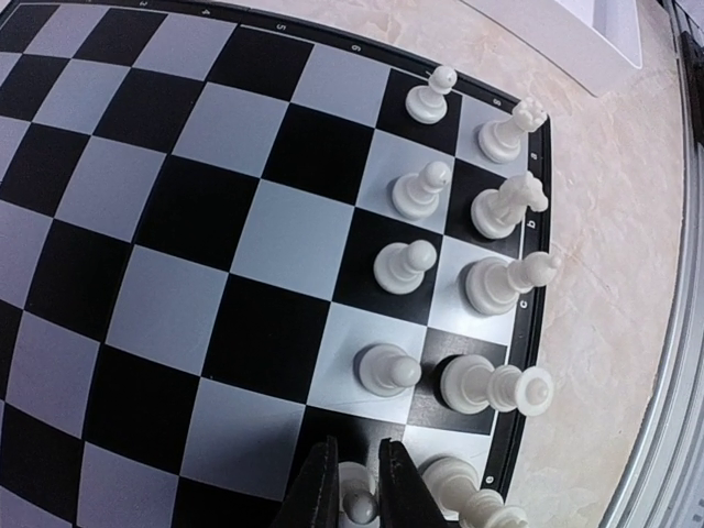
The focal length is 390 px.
Operator: Find the real distance, not the image one, between the surface at (67, 95) and the surface at (501, 25). [cm]
Robot: Approx. 22.2 centimetres
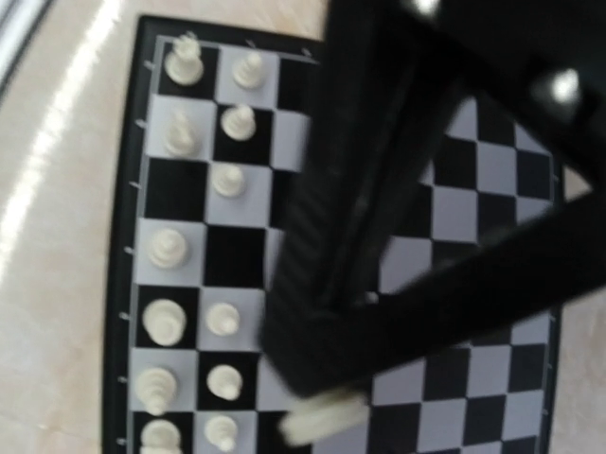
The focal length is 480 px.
Operator: Find the real distance, not the image one, between the surface at (64, 97) and the surface at (78, 128). [cm]
Robot: Approx. 1.9 centimetres
